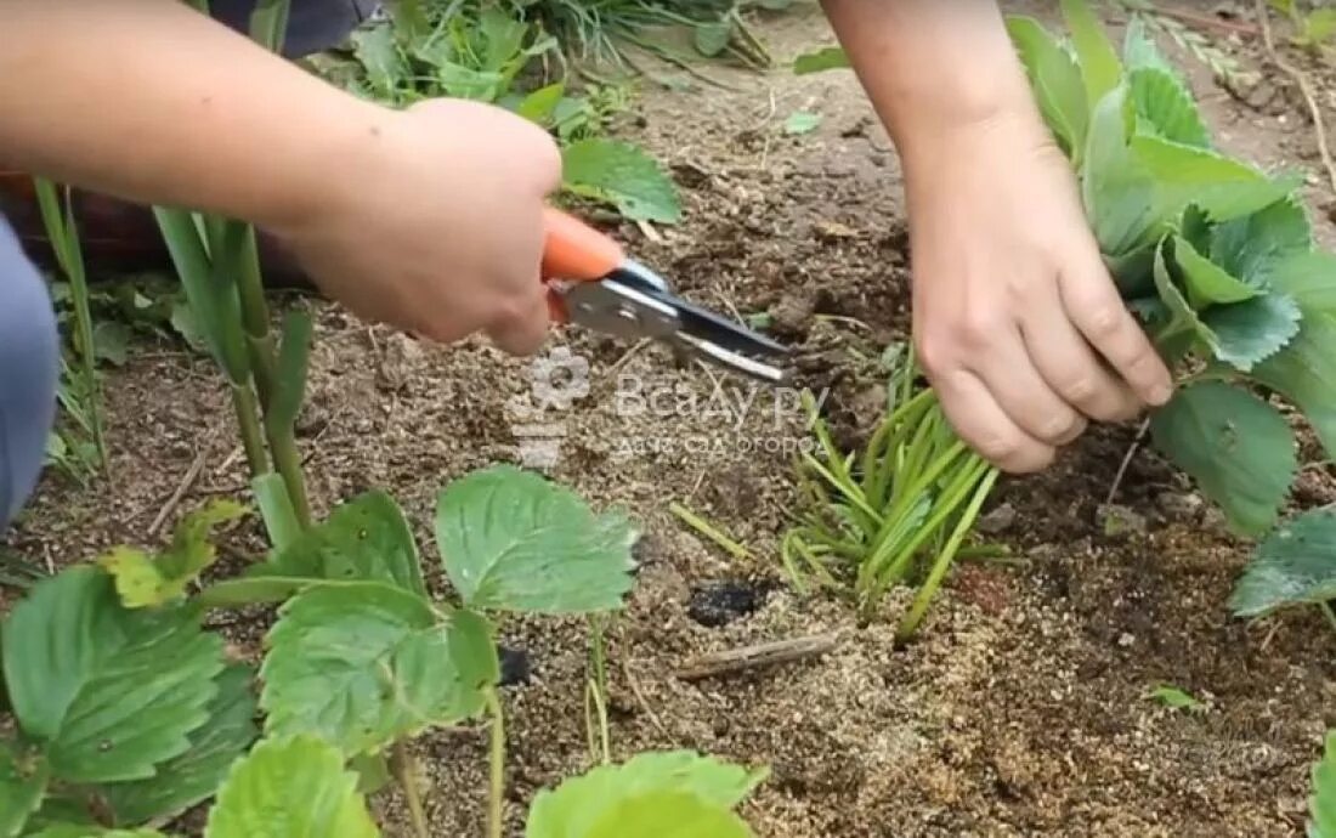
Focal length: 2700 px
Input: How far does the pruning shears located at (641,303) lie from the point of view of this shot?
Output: About 114.2 cm.
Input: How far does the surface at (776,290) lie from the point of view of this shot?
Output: About 139.9 cm.
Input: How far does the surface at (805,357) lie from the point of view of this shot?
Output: About 134.4 cm.
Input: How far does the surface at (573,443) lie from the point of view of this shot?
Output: About 131.5 cm.
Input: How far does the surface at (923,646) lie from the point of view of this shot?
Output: About 120.3 cm.
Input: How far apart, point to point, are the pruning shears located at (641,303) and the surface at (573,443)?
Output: About 18.7 cm.
